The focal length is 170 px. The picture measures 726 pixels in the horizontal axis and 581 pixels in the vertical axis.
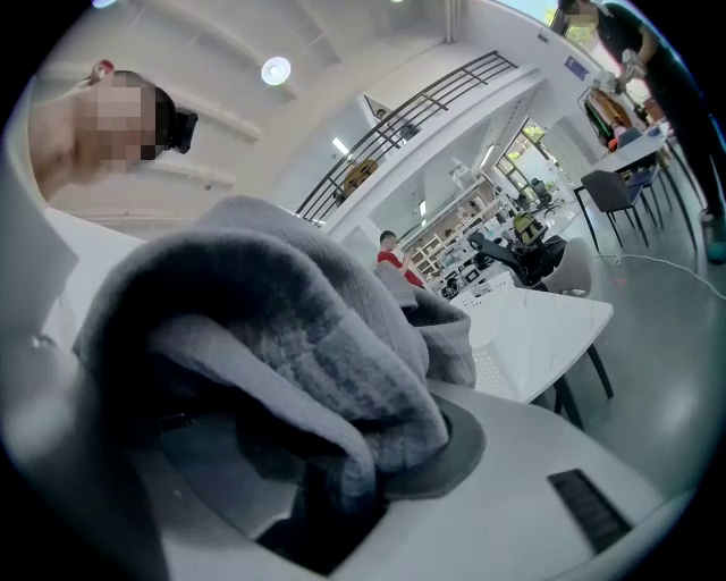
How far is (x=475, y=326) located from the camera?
2.130 feet

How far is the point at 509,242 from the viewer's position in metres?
2.315

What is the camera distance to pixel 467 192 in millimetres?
2401

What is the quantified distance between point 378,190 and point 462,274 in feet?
6.801

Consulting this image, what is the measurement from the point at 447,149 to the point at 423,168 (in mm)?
596

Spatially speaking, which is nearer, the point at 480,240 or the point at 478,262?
the point at 480,240

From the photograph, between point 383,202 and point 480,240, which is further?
point 383,202

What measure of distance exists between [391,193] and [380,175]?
1.238 ft

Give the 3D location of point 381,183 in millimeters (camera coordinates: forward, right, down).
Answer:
(2751, 368, -1864)

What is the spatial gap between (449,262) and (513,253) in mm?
1192

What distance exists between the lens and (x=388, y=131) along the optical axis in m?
2.753

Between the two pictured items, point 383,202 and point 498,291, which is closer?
point 498,291

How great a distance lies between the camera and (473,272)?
8.403ft

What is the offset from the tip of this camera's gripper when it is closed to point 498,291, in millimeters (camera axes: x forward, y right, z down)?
(418, 507, -42)

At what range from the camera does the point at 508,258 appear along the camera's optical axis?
1.418 m

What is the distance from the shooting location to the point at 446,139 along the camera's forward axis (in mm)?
2197

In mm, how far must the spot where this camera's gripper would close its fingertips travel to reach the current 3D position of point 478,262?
3345

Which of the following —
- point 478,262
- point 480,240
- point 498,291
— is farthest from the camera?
point 478,262

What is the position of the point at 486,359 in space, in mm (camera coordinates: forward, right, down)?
(316, 280, 159)

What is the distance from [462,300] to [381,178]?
2826 mm

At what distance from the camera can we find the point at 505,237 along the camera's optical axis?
237.8cm

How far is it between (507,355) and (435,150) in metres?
3.350

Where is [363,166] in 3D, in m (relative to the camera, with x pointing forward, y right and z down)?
(3.175, 0.055, -2.581)

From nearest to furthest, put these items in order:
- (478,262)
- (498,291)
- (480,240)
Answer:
(498,291)
(480,240)
(478,262)

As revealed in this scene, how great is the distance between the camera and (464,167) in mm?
2306
